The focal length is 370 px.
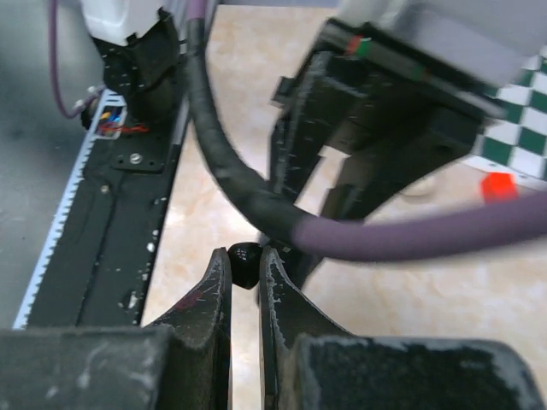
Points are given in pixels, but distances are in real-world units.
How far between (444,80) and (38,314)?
0.426 meters

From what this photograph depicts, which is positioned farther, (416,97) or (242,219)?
(242,219)

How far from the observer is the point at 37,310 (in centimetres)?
38.0

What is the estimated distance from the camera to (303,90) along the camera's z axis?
0.147 meters

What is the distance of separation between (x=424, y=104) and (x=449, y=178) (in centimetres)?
35.4

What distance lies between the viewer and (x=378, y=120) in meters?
0.170

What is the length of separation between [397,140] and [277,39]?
1.576 feet

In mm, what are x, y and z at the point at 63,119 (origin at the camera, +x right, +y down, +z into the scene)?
(-293, -120, 503)

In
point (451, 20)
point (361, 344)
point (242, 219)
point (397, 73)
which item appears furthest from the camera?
point (242, 219)

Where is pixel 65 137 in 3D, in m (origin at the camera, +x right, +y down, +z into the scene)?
(-0.282, -0.092, 0.488)

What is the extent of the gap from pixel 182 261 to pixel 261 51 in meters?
0.350

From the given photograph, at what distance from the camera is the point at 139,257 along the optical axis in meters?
0.413

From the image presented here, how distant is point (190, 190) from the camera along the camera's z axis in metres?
0.455

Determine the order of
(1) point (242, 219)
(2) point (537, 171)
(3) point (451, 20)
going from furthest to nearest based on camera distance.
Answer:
(2) point (537, 171), (1) point (242, 219), (3) point (451, 20)

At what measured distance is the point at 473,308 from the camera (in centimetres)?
39.0

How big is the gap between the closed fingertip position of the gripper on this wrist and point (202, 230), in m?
0.292

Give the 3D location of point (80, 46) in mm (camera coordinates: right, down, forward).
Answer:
(-306, -251, 572)

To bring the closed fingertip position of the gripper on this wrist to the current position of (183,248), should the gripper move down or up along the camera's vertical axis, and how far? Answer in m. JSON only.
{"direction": "down", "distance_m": 0.029}

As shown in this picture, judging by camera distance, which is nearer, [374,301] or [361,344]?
[361,344]

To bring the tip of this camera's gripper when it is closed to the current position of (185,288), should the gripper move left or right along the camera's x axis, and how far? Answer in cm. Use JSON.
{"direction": "left", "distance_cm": 8.7}

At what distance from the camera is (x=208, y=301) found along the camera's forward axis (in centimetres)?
9.1

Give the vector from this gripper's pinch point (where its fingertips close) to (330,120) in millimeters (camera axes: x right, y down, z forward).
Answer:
(33, -56, 4)

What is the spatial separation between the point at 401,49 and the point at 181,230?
1.126 ft

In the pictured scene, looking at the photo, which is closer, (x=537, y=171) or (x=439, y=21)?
(x=439, y=21)

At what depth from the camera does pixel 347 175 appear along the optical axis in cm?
20.8

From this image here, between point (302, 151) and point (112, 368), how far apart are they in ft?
0.479

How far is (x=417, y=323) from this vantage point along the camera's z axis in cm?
38.3
